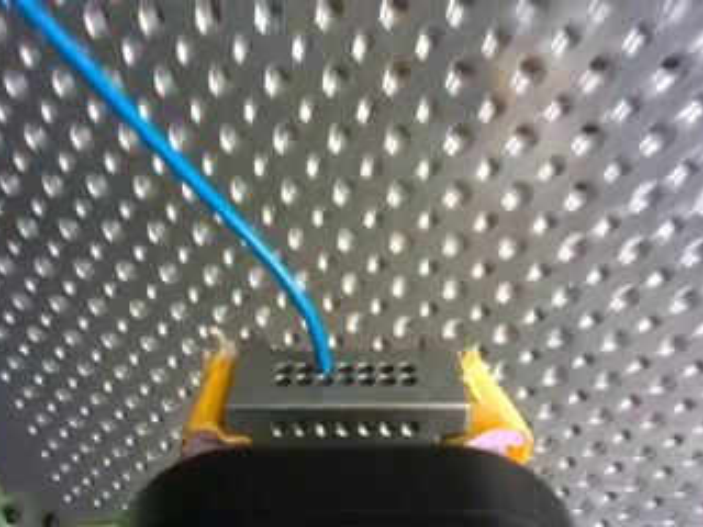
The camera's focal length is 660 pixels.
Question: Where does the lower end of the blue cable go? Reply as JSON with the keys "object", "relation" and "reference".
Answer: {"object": "blue cable", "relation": "in", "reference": "grey block with rows of holes"}

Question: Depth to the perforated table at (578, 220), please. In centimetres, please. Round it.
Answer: The photo places the perforated table at (578, 220) at a depth of 23 cm.

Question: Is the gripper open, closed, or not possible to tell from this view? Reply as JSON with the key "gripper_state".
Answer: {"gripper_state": "not possible to tell"}

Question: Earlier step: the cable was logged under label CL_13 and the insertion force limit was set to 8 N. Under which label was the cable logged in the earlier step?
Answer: The cable was logged under label CL_13.

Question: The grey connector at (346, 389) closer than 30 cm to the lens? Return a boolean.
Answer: True

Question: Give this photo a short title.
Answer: Wire Plugged into a Connector

